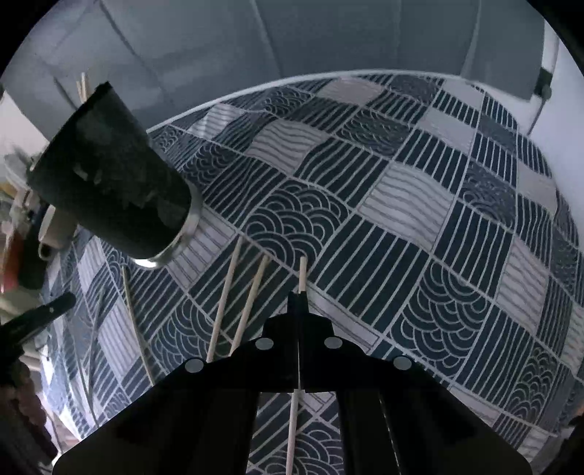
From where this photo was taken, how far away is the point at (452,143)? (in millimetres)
196
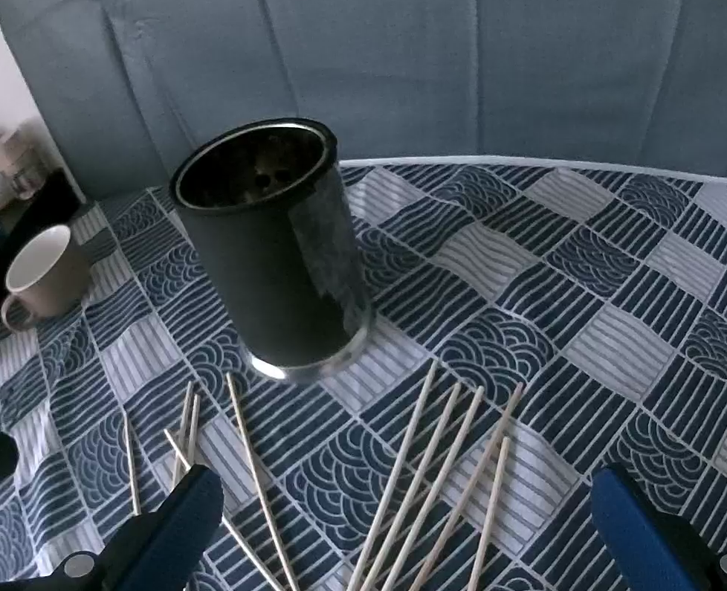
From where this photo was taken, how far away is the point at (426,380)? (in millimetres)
331
